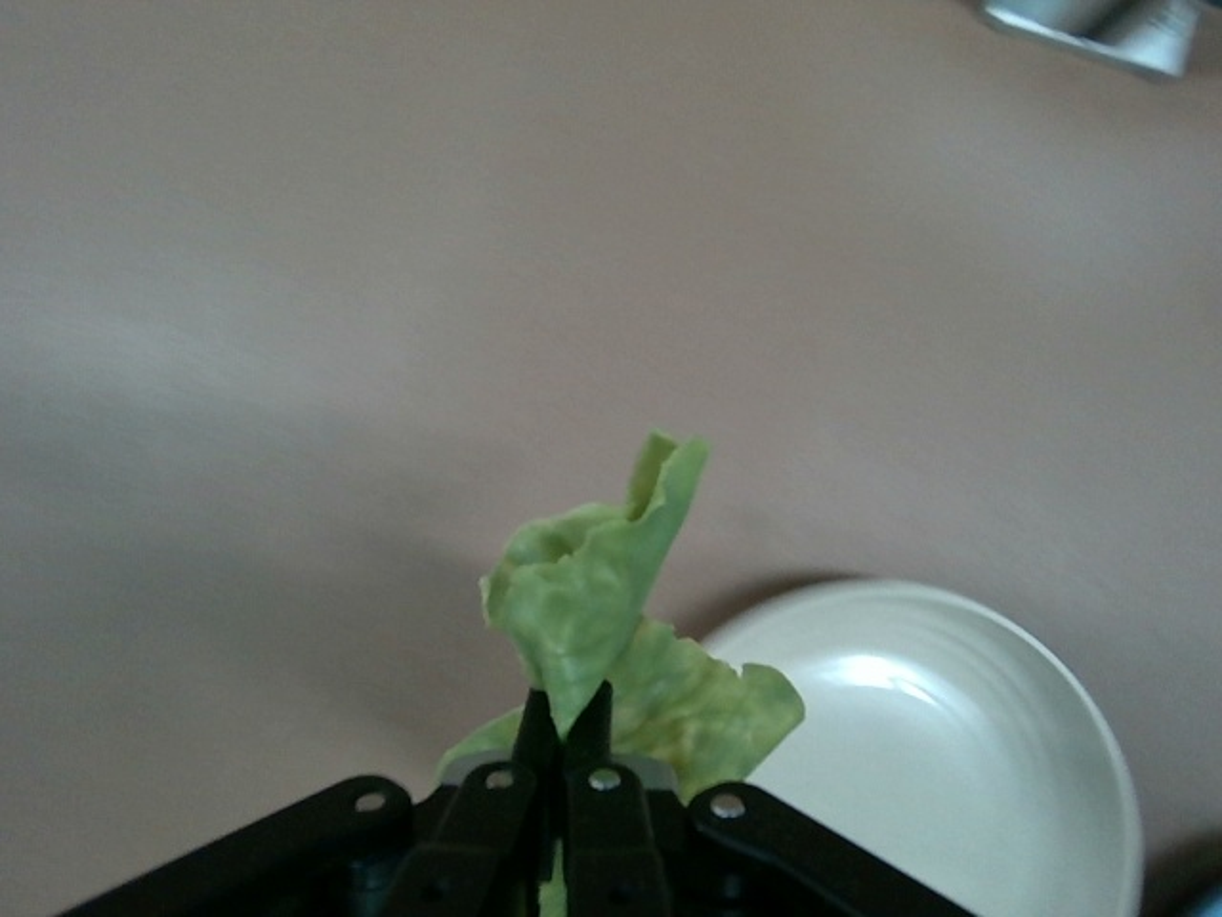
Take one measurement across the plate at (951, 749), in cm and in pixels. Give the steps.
True size ≈ 18.7 cm
Edges: (739, 617), (1140, 855)
Size in pixels = √((1140 − 739)² + (855 − 617)²) = 466 px
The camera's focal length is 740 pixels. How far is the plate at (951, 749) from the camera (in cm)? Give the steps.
Depth = focal length × true size / size in pixels = 740 × 18.7 / 466 = 29.7 cm
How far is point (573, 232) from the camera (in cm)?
29.5
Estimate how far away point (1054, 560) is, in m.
0.303
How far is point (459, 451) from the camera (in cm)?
29.0
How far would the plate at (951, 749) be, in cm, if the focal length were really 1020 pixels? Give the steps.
Depth = focal length × true size / size in pixels = 1020 × 18.7 / 466 = 40.9 cm
